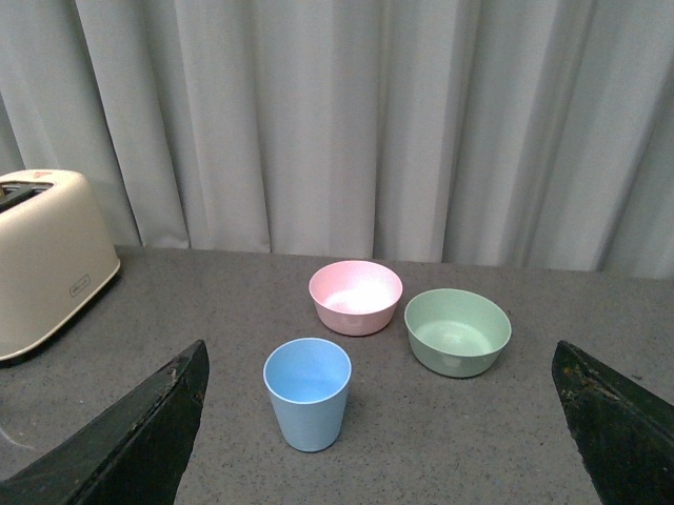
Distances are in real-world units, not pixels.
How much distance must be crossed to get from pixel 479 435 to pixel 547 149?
0.433 meters

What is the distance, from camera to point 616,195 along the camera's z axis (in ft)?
1.988

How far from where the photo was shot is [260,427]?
41.1 cm

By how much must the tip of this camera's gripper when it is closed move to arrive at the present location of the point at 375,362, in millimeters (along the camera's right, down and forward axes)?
(36, 99, 387)

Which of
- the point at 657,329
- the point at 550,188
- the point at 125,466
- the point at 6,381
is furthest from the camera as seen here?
the point at 550,188

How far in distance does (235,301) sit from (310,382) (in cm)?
22.1

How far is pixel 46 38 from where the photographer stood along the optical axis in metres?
0.540

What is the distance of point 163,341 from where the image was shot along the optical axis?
0.522 meters

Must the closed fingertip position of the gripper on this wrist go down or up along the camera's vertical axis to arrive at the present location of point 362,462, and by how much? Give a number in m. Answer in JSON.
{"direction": "down", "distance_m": 0.163}

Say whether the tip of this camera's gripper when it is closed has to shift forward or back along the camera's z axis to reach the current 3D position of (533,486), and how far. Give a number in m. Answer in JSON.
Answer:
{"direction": "forward", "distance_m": 0.258}

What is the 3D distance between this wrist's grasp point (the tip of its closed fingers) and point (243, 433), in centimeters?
35.4

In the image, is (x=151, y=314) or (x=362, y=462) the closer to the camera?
(x=362, y=462)

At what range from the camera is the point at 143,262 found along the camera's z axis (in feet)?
2.259

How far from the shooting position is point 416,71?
0.550 meters

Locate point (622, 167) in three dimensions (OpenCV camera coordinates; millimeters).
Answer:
(401, -127, 584)

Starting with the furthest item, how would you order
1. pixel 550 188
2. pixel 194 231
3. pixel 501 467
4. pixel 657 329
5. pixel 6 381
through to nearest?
pixel 194 231
pixel 550 188
pixel 657 329
pixel 6 381
pixel 501 467

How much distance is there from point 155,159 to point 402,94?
1.233 ft

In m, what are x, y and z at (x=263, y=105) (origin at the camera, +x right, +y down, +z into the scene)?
(-0.105, -0.217, 0.597)

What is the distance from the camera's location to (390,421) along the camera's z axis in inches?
16.39

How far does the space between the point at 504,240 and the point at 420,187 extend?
167mm

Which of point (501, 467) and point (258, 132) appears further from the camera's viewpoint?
point (258, 132)

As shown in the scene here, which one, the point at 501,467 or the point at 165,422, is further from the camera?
the point at 501,467

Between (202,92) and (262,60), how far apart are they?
0.091 m

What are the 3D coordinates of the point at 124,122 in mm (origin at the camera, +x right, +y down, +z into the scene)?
(-299, -190, 584)

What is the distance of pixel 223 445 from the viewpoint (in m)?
0.394

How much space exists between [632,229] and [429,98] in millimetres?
397

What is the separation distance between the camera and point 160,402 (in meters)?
0.077
